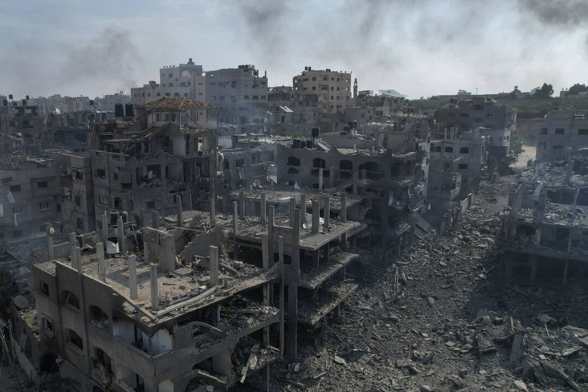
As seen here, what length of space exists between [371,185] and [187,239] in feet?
62.5

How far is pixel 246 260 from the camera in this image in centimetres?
2877

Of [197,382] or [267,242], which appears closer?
[197,382]

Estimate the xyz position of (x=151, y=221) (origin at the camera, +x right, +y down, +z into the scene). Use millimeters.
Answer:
(-9227, 1652, 31675)

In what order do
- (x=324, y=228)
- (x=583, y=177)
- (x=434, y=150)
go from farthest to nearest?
1. (x=434, y=150)
2. (x=583, y=177)
3. (x=324, y=228)

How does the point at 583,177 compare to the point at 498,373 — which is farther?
the point at 583,177

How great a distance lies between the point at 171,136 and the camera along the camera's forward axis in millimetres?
40864

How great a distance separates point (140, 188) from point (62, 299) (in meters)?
16.1

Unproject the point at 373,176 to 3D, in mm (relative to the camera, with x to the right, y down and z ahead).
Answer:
(7028, -1711, 42675)

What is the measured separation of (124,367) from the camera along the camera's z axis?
19.7m

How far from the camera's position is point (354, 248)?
3644 centimetres

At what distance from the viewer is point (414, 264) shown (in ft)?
129

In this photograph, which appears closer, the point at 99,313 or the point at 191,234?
the point at 99,313

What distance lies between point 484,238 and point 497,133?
3352 centimetres

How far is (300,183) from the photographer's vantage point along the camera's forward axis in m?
45.0

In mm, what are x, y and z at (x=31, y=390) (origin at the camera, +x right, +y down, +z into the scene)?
(-12929, 9587, 24197)

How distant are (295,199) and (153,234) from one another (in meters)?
14.9

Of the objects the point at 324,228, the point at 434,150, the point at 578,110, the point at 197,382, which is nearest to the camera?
the point at 197,382

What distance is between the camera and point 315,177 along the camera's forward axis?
1753 inches

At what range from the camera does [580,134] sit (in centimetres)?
6078

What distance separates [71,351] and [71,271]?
4297 millimetres

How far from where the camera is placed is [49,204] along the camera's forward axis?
46238 mm

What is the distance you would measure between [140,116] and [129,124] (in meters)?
1.43
